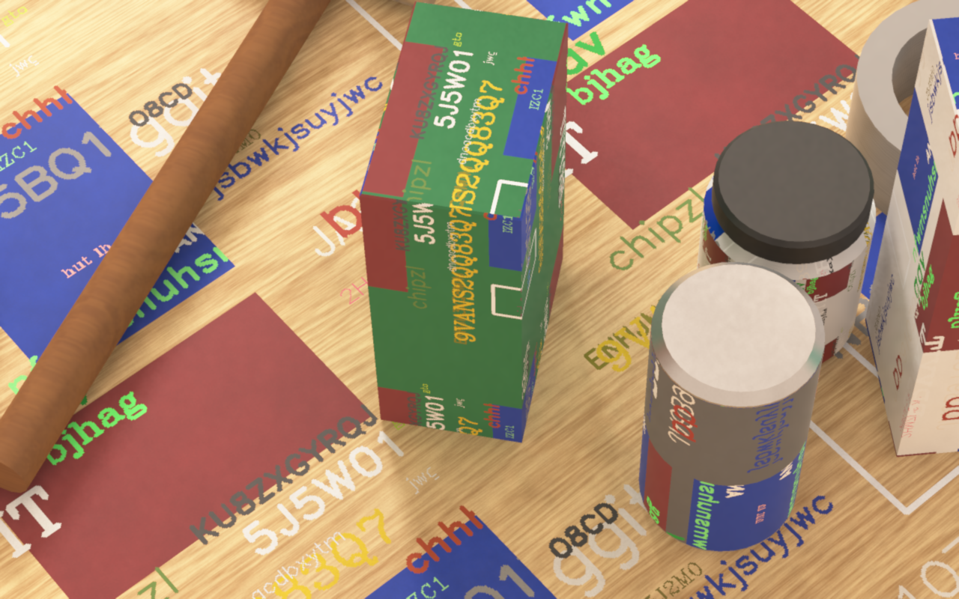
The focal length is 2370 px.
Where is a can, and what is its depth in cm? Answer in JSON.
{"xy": [728, 404], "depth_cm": 88.4}
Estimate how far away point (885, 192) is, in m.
1.068
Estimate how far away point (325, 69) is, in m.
1.132
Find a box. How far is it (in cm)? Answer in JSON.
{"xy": [467, 219], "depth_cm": 88.6}
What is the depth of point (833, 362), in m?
1.034
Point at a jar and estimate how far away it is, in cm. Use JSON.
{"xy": [795, 215], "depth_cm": 95.9}
